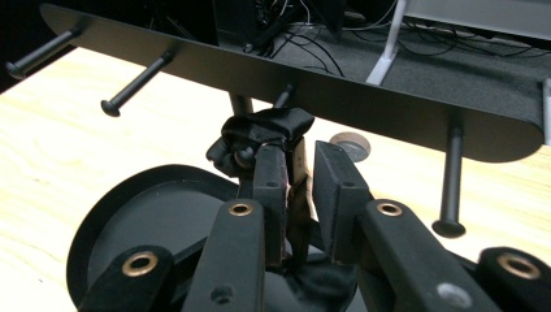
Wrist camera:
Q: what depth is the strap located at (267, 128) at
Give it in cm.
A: about 10.3 cm
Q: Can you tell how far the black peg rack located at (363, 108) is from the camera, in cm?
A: about 11.3 cm
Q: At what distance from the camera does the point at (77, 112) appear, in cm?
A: about 41.5 cm
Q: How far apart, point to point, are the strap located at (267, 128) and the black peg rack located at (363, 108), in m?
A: about 0.041 m
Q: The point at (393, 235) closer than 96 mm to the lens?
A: yes
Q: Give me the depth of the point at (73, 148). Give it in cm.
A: about 36.7 cm
